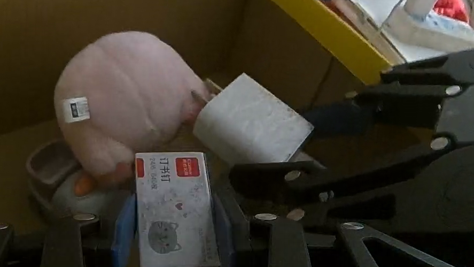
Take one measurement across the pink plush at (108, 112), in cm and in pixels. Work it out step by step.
Real size ≈ 7.7 cm
Edge pixels: (69, 146), (177, 53)
Size in pixels = √((177 - 69)² + (146 - 53)²) = 143 px
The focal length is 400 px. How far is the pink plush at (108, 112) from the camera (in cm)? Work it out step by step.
Distance = focal length · real size / size in pixels = 400 · 7.7 / 143 = 21.5 cm
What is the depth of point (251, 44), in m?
0.322
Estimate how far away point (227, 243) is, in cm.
10.3
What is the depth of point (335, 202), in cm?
12.8
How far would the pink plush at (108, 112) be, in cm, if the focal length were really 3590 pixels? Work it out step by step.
Distance = focal length · real size / size in pixels = 3590 · 7.7 / 143 = 193.3 cm
